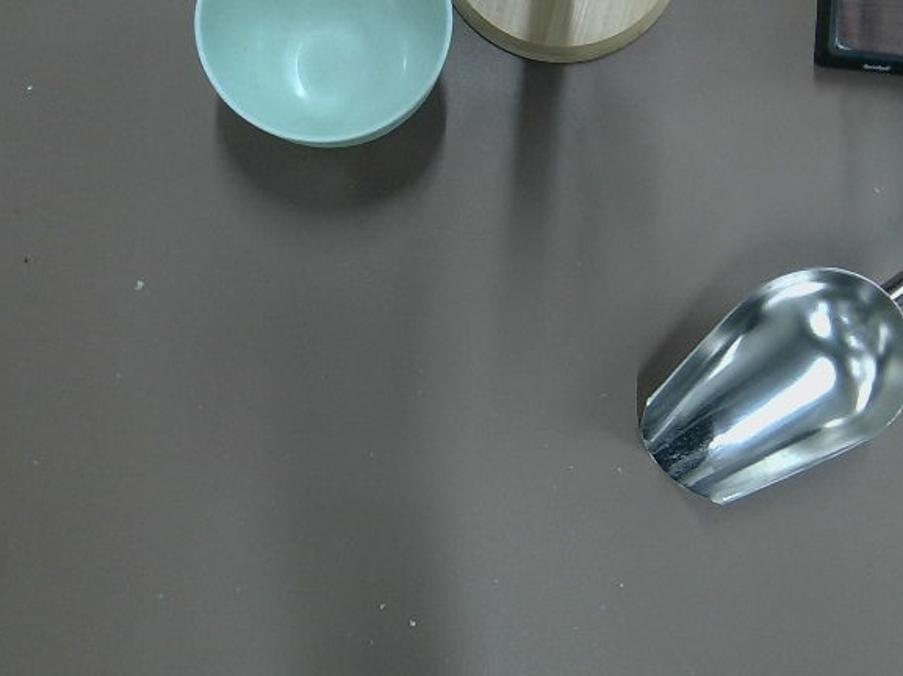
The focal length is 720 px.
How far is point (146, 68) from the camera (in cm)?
43.4
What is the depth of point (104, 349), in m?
0.415
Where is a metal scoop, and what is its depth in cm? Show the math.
Position in the image: (800, 377)
Endpoints: (790, 274), (865, 441)
Size in pixels = √((865 − 790)² + (441 − 274)²) = 183 px
Real size ≈ 9.7 cm
Distance from the camera = focal length × real size / size in pixels = 720 × 9.7 / 183 = 38.2 cm
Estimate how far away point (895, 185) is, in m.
0.432
